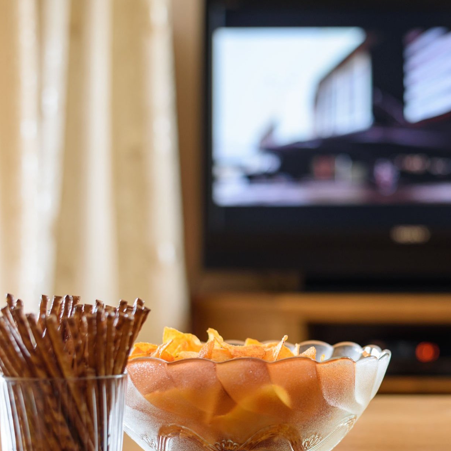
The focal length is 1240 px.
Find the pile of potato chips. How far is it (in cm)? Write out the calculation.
Position in the image: (214, 348)
Edges: (135, 346), (315, 352)
Size in the image = sqrt((315 - 135)^2 + (352 - 346)^2) = 180 px
Actual size: about 13.4 cm
Depth = focal length * actual size / size in the image = 1240 * 13.4 / 180 = 92.3 cm
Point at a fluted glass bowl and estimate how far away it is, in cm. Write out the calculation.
Position in the image: (251, 402)
Edges: (125, 416), (377, 389)
Size in the image = sqrt((377 - 125)^2 + (416 - 389)^2) = 253 px
Actual size: about 18.1 cm
Depth = focal length * actual size / size in the image = 1240 * 18.1 / 253 = 88.7 cm
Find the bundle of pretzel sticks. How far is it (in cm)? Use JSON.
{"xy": [61, 386], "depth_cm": 78.4}
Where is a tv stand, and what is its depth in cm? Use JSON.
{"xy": [401, 314], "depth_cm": 263.8}
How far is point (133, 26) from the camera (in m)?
2.745
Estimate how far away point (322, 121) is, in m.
2.848
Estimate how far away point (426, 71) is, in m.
2.853
